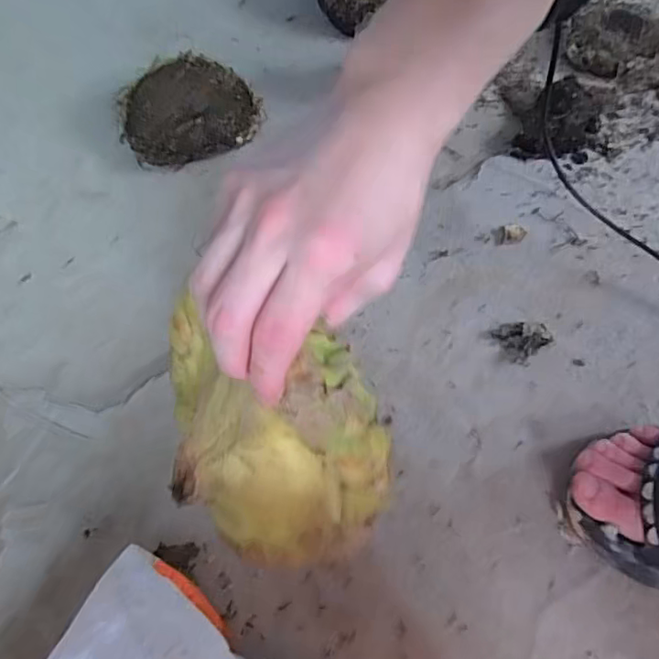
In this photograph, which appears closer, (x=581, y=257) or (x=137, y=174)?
(x=581, y=257)

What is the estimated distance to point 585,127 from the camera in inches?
27.01

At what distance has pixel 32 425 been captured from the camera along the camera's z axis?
53.3cm

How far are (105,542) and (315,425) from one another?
0.976 ft

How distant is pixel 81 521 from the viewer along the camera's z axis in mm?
486

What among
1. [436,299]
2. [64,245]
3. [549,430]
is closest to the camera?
[549,430]

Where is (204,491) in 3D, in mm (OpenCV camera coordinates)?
(-67, 87, 313)

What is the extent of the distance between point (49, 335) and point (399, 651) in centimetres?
43.4

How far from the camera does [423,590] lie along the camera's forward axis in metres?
0.452

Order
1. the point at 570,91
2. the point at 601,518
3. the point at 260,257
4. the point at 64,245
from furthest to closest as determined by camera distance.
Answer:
the point at 570,91 > the point at 64,245 > the point at 601,518 > the point at 260,257

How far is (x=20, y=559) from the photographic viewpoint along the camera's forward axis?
47.5cm

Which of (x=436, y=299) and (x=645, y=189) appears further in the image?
(x=645, y=189)

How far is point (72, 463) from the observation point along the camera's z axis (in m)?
0.513

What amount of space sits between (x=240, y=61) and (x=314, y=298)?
65.9 centimetres

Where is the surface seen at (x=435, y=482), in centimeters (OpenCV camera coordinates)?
(8.9, 12.9, 49.2)

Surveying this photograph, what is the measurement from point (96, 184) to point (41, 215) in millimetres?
71

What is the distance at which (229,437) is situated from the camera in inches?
12.52

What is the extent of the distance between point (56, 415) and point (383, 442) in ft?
1.227

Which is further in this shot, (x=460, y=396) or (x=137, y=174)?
(x=137, y=174)

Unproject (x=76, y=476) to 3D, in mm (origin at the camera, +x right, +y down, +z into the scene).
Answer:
(-221, 128, 508)

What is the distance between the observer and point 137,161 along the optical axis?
0.690 m

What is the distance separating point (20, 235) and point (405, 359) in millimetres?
449

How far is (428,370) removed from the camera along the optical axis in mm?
546
